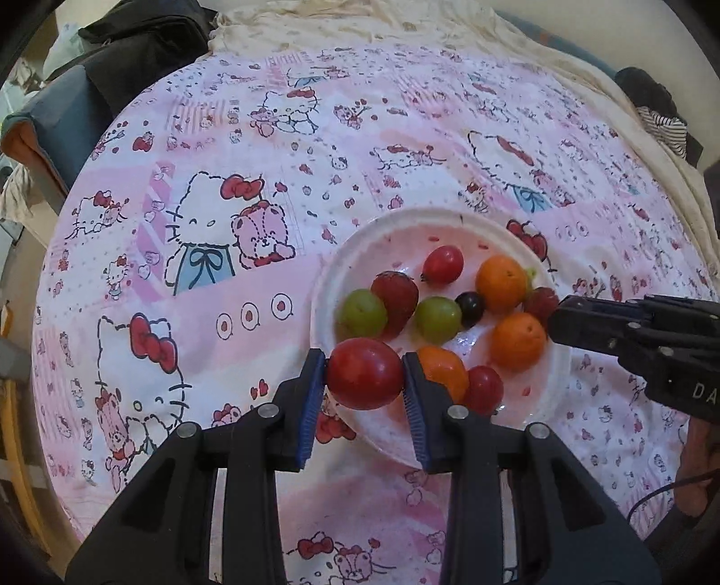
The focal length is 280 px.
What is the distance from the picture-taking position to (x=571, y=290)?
0.696 feet

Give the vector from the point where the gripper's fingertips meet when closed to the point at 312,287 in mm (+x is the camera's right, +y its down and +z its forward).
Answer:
(-33, -36, 54)

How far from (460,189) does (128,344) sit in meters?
0.315

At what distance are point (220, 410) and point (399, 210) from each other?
19.6cm

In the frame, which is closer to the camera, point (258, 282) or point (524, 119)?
point (258, 282)

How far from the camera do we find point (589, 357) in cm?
17.2

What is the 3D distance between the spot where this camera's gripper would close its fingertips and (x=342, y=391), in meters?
0.028

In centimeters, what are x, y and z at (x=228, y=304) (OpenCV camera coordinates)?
(-9.2, 1.1, 17.6)

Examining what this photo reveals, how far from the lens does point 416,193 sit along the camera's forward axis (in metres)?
0.236

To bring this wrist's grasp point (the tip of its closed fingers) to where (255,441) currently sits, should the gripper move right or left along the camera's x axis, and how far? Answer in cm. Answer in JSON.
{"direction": "left", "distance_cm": 2.8}

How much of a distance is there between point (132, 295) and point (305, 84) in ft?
1.230

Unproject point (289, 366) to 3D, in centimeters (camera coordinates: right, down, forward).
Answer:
(-4.6, 4.9, 16.5)

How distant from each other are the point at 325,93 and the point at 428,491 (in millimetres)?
454

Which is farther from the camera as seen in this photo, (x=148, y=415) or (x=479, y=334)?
(x=479, y=334)

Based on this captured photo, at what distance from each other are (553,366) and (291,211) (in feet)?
0.792

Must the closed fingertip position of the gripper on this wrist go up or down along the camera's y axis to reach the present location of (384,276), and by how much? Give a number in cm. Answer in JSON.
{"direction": "up", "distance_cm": 4.3}

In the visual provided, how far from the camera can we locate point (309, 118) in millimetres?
291

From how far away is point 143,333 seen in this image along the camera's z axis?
151 mm

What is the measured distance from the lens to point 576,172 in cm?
28.7

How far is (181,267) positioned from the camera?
0.180 metres

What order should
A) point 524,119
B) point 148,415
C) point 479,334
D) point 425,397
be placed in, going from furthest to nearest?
point 524,119 → point 479,334 → point 148,415 → point 425,397

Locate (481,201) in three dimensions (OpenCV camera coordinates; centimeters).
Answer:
(11.2, -8.2, 23.4)

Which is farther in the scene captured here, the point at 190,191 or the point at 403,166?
the point at 403,166

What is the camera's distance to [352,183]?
0.238m

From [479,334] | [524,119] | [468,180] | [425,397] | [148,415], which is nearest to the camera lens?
[425,397]

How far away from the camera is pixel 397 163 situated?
26.0cm

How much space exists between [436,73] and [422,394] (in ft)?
1.749
